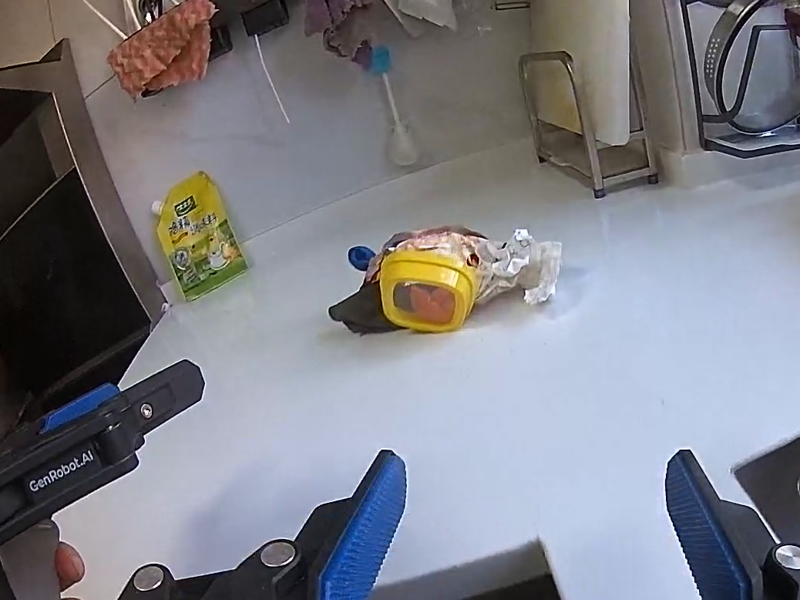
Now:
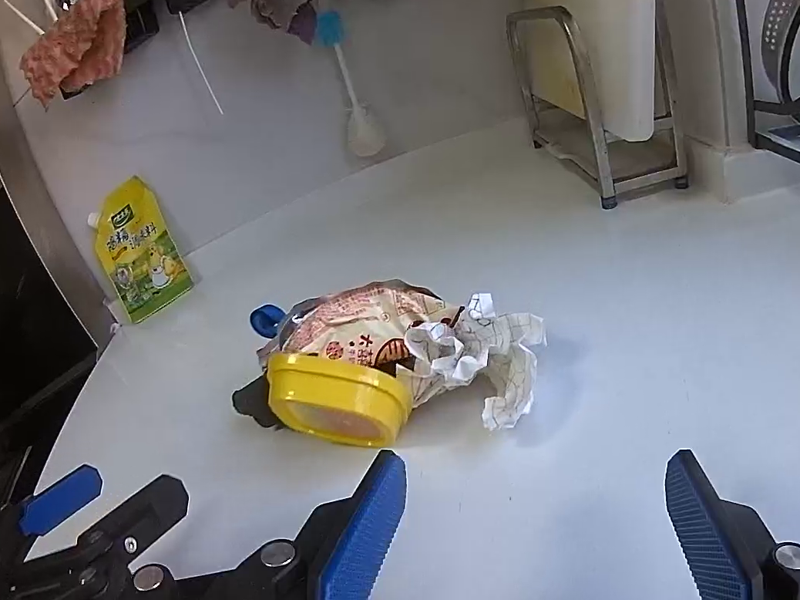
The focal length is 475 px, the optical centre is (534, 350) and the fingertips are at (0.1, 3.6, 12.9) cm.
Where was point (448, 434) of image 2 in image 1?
[498, 319]
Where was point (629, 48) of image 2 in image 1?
[612, 77]
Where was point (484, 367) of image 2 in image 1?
[524, 272]
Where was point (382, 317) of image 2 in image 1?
[450, 249]
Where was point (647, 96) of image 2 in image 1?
[625, 112]
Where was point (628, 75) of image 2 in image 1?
[612, 97]
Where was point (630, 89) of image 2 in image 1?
[614, 108]
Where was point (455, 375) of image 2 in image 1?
[507, 271]
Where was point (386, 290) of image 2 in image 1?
[452, 233]
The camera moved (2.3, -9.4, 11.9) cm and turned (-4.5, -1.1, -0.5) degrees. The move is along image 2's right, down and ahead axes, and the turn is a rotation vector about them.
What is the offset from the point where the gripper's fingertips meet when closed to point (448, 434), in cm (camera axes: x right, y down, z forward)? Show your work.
In image 1: (498, 319)
Lens distortion: small
With the camera's turn undone = (498, 319) rotated by (4.5, 1.1, 0.5) degrees = (507, 281)
Shift in y = 281 − 434 = -153 px
Pixels from centre = 281 − 350 = -69 px
Depth = (focal length × move down − pixels from centre × move ahead) ÷ shift = (475 × (-9.4) − (-69) × 11.9) ÷ (-153) = (-4465 − (-821.1)) ÷ (-153) = -3643.9 ÷ (-153) = 23.8 cm
Right of the camera = (x − centre x) × depth ÷ focal length = (448 − 534) × 23.8 ÷ 475 = -4.3 cm
Down from the camera = (y − centre y) × depth ÷ focal length = (434 − 350) × 23.8 ÷ 475 = 4.2 cm
From the fingertips = (right, down, depth) − fingertips = (-4.3, 4.2, 23.8) − (0.1, 3.6, 12.9) = (-4.4, 0.6, 10.9) cm
Would the fingertips close on that exact spot? no
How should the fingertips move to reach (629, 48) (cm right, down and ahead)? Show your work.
In image 1: (612, 77)
Lens distortion: too large to triangulate
Depth by eye ≈ 25.6 cm
Right of the camera ≈ 6.1 cm
Down from the camera ≈ -19.3 cm
From the fingertips = (right, down, depth) − fingertips = (6.1, -19.3, 25.6) − (0.1, 3.6, 12.9) = (6.0, -22.9, 12.7) cm
Would the fingertips close on that exact spot? no
